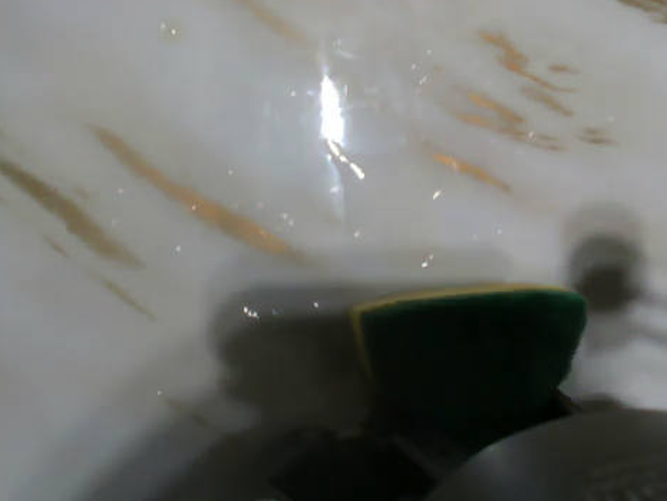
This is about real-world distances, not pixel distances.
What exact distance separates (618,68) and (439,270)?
0.285ft

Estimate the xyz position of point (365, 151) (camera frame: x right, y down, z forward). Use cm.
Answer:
(1.0, -3.1, 20.4)

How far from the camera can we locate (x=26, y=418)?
203 millimetres

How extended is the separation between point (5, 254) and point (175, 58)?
0.078 metres

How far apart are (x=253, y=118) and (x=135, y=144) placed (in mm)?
36

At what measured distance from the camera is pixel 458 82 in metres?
0.204

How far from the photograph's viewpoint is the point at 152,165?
20.1 centimetres

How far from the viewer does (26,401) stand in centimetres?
20.3

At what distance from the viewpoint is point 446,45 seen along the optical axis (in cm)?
20.3

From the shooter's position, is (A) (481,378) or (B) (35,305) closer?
(A) (481,378)

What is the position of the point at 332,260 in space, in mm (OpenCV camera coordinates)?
(0, 3, 206)

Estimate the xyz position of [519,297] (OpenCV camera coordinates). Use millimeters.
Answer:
(46, 12, 158)

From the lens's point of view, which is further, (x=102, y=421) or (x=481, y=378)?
(x=102, y=421)

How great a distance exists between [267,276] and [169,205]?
37 millimetres

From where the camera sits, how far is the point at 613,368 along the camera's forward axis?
213mm

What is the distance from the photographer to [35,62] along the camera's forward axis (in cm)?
19.8

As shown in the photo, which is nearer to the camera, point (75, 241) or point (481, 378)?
point (481, 378)

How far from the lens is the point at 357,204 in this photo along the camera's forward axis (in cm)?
20.5

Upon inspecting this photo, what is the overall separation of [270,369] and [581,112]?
0.129 metres

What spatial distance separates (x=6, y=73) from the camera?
0.198 meters
